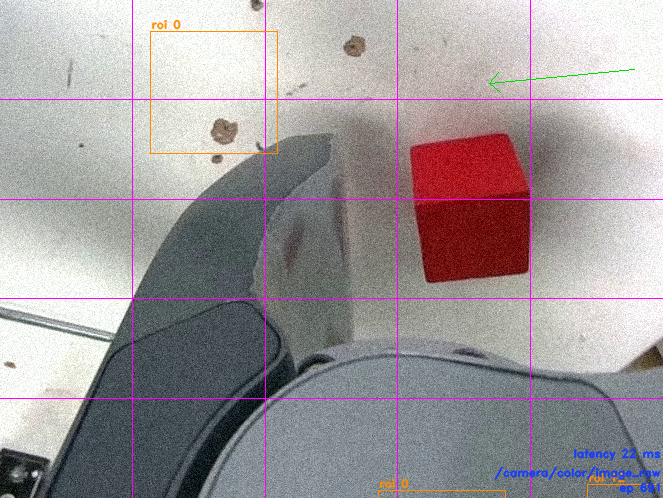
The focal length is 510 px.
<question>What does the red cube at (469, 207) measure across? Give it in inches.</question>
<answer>1.5 inches.</answer>
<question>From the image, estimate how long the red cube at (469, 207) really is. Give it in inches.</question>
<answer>2.2 inches.</answer>
